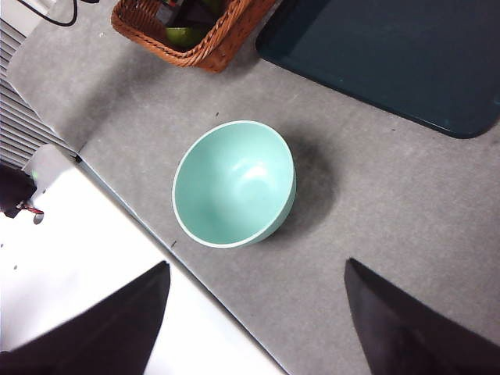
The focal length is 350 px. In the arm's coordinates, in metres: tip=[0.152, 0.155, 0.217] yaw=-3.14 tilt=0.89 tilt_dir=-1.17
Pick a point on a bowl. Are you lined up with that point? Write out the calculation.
Bowl: pixel (235, 183)
Spot straight below the gripper: (358, 316)
Gap right in the picture ≈ -0.109 m
Gap up in the picture ≈ 0.129 m
Picture right, in the arm's axes = (cos(yaw), sin(yaw)) = (cos(-3.14), sin(-3.14)) = (-1.000, -0.002)
Picture up, in the arm's axes = (-sin(yaw), cos(yaw)) = (0.002, -1.000)
Move = gap right * picture right + gap up * picture up = -0.109 * (-1.000, -0.002) + 0.129 * (0.002, -1.000) = (0.109, -0.129) m
Target = tip + move = (0.152, 0.155) + (0.109, -0.129) = (0.261, 0.026) m
Length of the move = sqrt(0.109^2 + (-0.129)^2) = 0.169 m
Lined up (within 0.02 m)? 0.169 >= 0.02, so no
